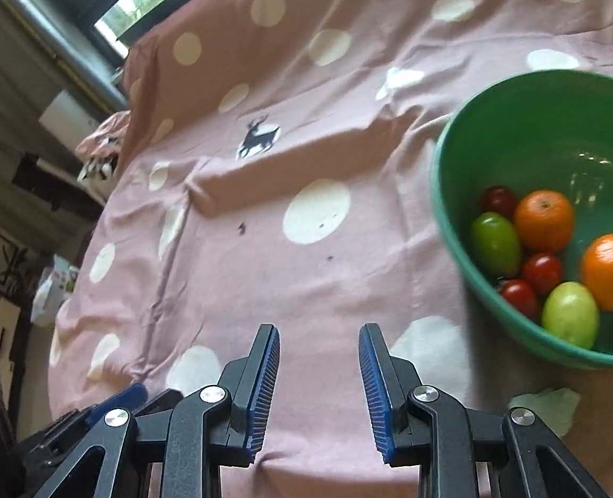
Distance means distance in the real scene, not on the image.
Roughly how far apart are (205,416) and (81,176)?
90.8 centimetres

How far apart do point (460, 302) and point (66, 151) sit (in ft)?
4.855

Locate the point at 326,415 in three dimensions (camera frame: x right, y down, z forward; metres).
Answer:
(0.012, 0.109, 0.196)

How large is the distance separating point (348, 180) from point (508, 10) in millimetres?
361

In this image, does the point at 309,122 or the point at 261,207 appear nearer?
the point at 261,207

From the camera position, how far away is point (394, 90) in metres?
0.288

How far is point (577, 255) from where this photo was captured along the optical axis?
163mm

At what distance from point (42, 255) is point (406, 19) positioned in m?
2.444

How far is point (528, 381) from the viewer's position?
0.144 m

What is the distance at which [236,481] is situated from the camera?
15.9 cm

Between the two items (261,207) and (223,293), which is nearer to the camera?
(223,293)

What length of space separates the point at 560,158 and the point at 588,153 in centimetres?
2.6

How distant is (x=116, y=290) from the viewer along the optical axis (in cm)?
39.7

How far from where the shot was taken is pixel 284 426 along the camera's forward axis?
0.205 m

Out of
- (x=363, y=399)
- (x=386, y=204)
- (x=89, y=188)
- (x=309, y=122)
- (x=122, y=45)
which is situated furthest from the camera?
(x=122, y=45)

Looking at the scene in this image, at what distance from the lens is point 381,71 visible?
368 mm

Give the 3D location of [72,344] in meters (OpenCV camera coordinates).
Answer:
(-0.357, 0.145, 0.390)

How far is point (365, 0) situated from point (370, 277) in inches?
17.17

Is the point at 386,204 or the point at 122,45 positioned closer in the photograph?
the point at 386,204

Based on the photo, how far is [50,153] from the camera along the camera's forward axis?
1033 millimetres

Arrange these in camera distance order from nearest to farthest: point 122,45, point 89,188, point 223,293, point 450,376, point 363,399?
point 450,376, point 363,399, point 223,293, point 89,188, point 122,45

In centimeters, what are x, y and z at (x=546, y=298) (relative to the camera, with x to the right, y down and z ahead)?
(14.1, 2.9, 15.4)

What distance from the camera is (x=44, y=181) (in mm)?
1036
